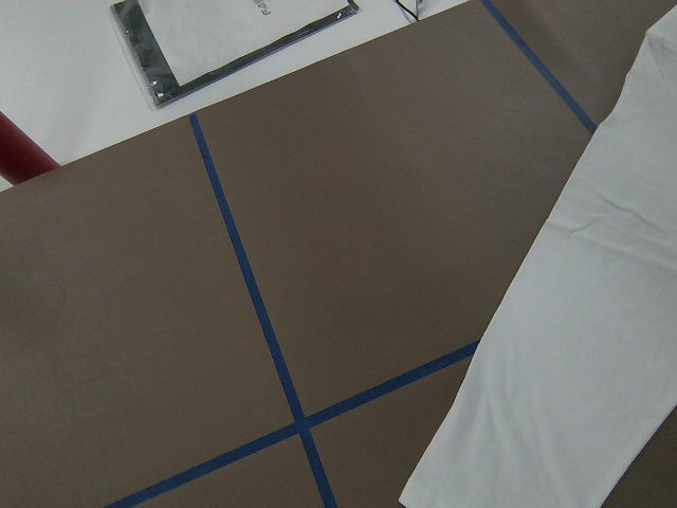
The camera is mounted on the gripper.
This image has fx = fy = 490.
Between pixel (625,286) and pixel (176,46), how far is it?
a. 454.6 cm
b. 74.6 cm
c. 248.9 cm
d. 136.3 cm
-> b
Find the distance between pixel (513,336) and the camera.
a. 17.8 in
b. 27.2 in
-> a
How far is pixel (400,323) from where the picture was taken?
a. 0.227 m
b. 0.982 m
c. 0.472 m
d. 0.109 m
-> c
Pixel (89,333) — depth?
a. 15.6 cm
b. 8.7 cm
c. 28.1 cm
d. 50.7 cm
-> d
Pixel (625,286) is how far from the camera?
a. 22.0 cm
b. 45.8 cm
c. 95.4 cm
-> b
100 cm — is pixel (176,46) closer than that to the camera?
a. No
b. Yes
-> b
